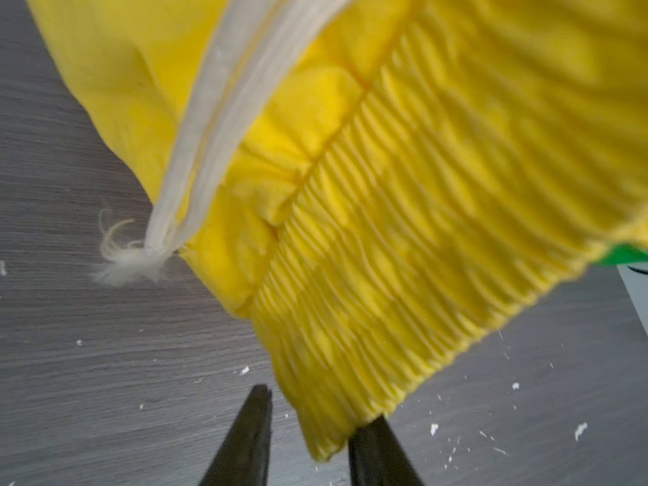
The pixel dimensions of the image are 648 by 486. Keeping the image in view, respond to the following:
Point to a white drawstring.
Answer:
[236,105]

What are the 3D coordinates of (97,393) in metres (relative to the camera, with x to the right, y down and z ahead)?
(-0.148, 0.092, 0.198)

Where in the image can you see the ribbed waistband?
(404, 230)

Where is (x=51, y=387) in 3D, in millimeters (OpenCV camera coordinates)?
(-171, 85, 188)

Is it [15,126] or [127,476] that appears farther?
[15,126]

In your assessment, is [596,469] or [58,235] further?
[596,469]

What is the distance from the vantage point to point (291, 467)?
24.2 centimetres

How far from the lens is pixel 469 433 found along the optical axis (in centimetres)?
33.1

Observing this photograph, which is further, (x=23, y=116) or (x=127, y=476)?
(x=23, y=116)

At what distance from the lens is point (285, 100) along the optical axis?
0.062 meters

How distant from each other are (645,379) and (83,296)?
75.8cm

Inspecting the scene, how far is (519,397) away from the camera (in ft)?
1.252

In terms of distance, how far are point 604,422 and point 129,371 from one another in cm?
56.8

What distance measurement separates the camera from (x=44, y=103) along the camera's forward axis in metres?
0.230

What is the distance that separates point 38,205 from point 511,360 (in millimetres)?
494

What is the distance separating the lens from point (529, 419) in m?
0.377

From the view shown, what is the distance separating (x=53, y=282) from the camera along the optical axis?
20.2cm

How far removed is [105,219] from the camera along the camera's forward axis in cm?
22.8

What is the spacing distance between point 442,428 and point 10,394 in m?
0.343
